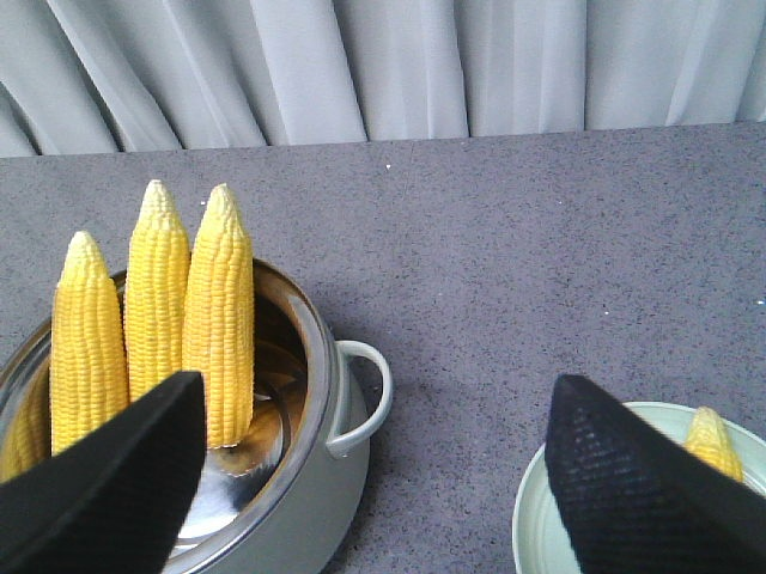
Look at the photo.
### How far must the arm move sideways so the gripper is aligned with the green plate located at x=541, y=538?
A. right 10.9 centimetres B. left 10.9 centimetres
A

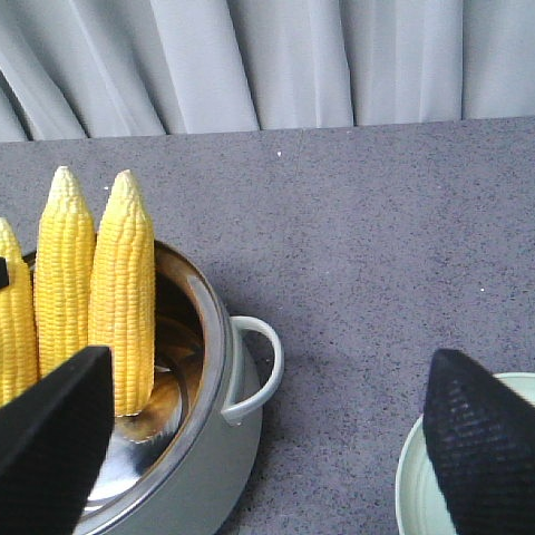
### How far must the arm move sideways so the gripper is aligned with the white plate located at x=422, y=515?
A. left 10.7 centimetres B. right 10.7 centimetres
B

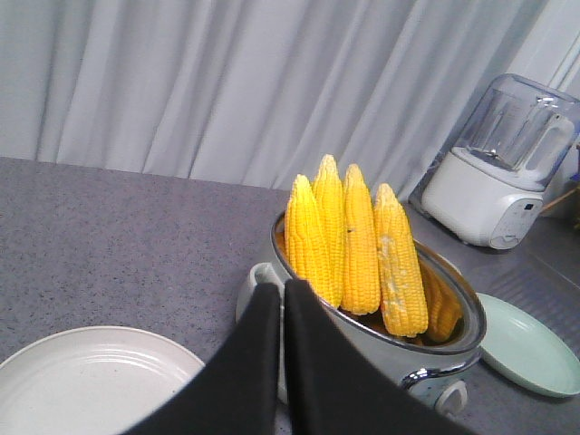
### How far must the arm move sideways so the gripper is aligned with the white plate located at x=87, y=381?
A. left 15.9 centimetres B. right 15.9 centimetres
A

